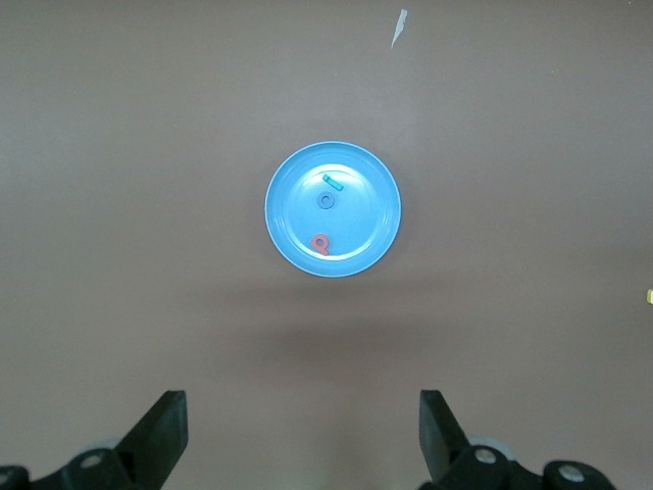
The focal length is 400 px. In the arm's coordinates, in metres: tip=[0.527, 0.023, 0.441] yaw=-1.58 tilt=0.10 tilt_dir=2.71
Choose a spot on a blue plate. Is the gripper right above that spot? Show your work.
Blue plate: pixel (332, 199)
Spot straight below the gripper: (334, 239)
Gap right in the picture ≈ -0.002 m
Gap up in the picture ≈ 0.060 m
Picture right, in the arm's axes = (cos(yaw), sin(yaw)) = (cos(-1.58), sin(-1.58)) = (-0.009, -1.000)
Picture up, in the arm's axes = (-sin(yaw), cos(yaw)) = (1.000, -0.009)
Move = gap right × picture right + gap up × picture up = -0.002 × (-0.009, -1.000) + 0.060 × (1.000, -0.009) = (0.060, 0.001) m
Target = tip + move = (0.527, 0.023) + (0.060, 0.001) = (0.587, 0.024) m
Distance to move = √(0.060² + 0.001²) = 0.060 m
Lined up (within 0.02 m)? 0.060 ≥ 0.02, so no
